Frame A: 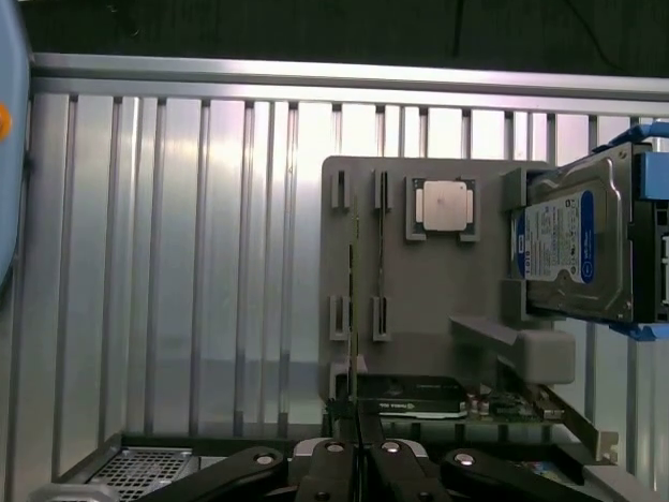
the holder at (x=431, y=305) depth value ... 0.370m.
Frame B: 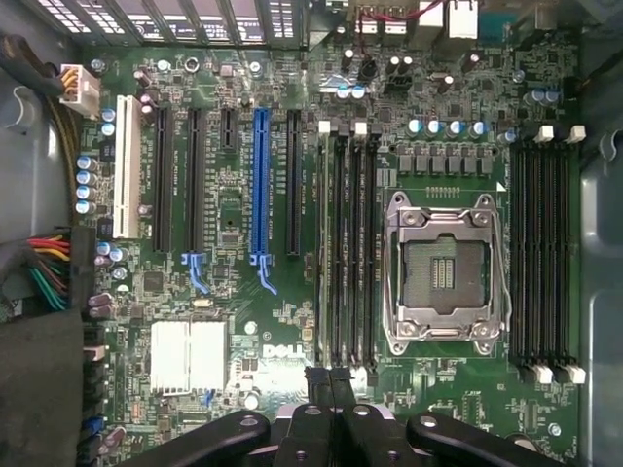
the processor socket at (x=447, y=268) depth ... 0.247m.
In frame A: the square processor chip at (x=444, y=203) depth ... 0.361m.
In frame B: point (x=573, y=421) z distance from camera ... 0.250m.
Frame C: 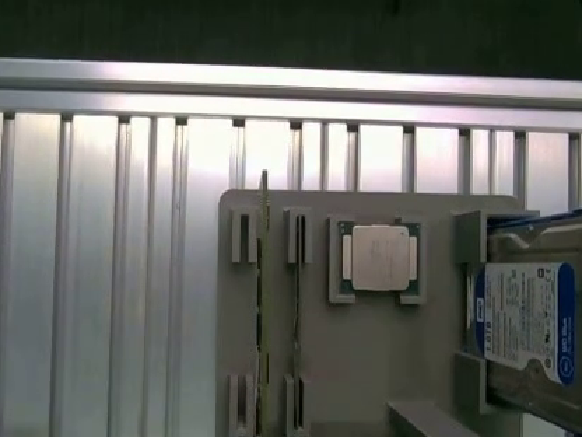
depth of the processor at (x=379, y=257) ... 0.366m.
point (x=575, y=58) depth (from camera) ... 1.394m.
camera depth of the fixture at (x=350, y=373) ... 0.369m.
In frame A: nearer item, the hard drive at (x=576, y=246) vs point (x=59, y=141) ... The hard drive at (x=576, y=246).
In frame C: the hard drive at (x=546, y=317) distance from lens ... 0.289m.
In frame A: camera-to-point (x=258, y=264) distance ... 0.378m.
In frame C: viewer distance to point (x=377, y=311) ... 0.374m.
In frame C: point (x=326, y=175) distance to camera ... 0.390m.
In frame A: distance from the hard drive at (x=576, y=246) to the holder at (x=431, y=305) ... 0.131m.
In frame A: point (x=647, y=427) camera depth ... 0.383m.
